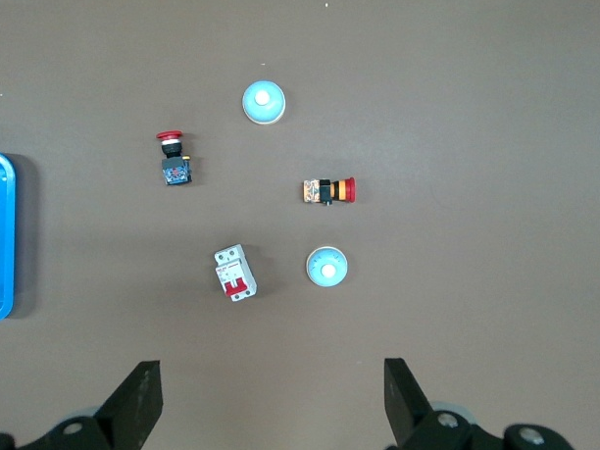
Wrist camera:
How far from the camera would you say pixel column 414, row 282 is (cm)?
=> Approximately 60.5 cm.
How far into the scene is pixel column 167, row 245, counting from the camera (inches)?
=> The depth is 23.6 in.
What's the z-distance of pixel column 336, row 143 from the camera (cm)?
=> 58.4 cm or so.
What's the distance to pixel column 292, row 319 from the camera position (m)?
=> Approximately 0.611 m.
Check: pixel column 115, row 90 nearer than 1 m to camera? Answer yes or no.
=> Yes.
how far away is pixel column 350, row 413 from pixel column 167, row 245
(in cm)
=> Straight line: 40.8 cm.
